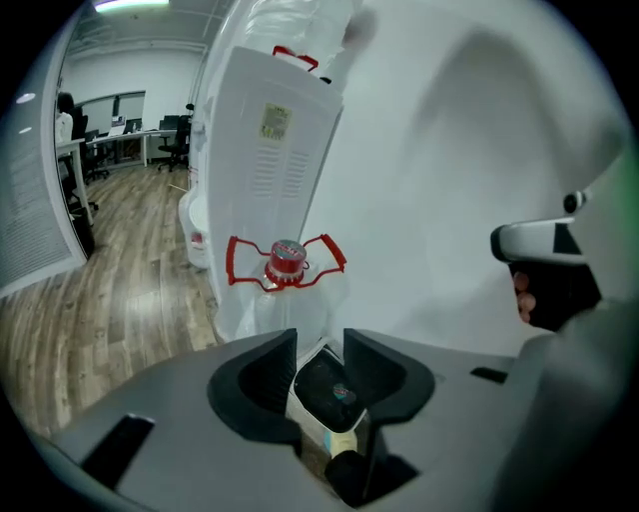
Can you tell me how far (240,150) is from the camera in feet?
0.777

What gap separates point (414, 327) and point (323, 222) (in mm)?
361

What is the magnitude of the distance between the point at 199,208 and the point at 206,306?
18.25 inches

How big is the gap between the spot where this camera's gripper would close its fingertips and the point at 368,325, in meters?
0.346

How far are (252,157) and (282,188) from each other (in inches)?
4.26

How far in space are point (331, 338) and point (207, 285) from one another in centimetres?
64.8

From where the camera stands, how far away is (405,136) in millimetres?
224

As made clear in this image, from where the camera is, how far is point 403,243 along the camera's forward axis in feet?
0.942

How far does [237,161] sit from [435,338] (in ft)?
1.836

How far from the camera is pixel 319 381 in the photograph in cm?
40.7

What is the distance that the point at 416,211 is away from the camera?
254 millimetres

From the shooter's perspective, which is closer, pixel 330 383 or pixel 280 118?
pixel 280 118

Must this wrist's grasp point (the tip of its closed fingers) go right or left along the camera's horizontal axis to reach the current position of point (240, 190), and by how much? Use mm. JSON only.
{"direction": "left", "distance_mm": 174}

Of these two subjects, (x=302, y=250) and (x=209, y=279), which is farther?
(x=209, y=279)

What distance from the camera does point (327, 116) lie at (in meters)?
0.287

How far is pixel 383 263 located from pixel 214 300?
723 millimetres

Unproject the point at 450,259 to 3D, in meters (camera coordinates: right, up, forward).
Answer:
(0.246, -0.008, 0.226)

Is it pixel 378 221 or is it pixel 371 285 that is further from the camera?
pixel 371 285

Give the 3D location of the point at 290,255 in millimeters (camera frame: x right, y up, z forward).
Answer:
(-46, 0, 250)

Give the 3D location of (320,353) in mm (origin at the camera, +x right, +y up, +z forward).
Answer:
(12, -340, 469)

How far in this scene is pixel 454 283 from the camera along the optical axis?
22.5cm

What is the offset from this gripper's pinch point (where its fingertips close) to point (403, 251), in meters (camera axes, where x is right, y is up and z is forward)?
(0.172, 0.061, 0.180)

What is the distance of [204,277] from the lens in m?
0.689

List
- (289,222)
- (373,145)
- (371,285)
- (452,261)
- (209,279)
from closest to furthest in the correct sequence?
(452,261) → (373,145) → (371,285) → (289,222) → (209,279)

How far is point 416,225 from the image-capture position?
0.260 meters

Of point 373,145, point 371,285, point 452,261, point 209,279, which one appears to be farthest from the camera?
point 209,279

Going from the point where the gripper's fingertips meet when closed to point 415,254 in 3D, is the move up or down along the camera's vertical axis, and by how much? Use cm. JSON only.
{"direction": "up", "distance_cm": 5.5}
